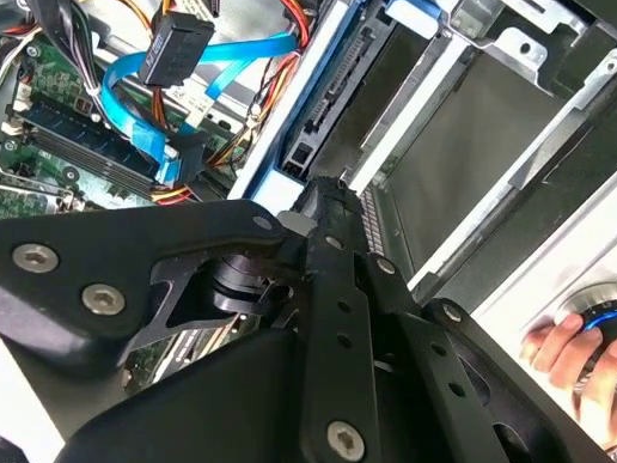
[INFO] the disk at <317, 113> z distance from camera (meters): 0.173
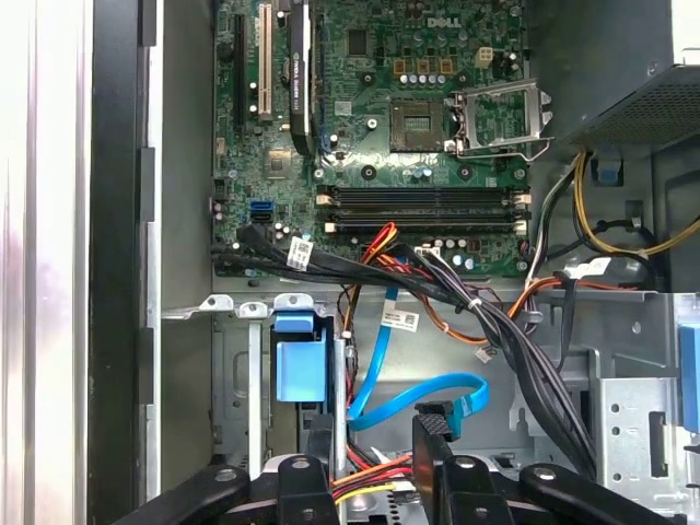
[INFO] point <497, 53> z distance from camera (meters): 0.341
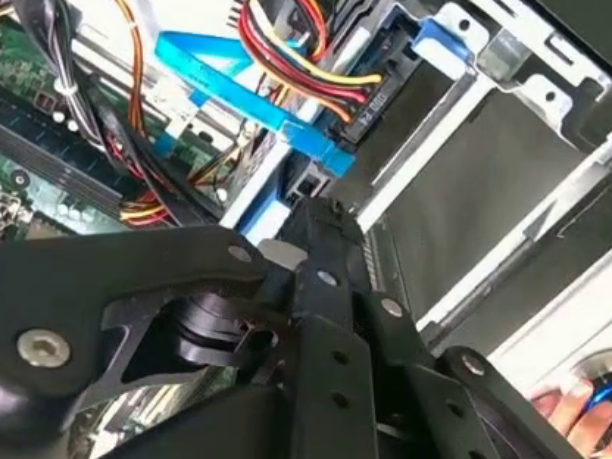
[INFO] the disk at <396, 99> z distance from camera (meters): 0.192
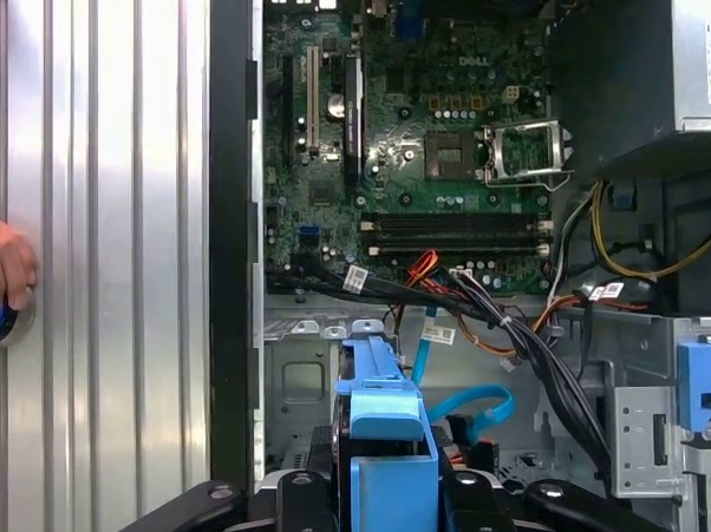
[INFO] the cage at <646, 442> z distance from camera (meters): 0.258
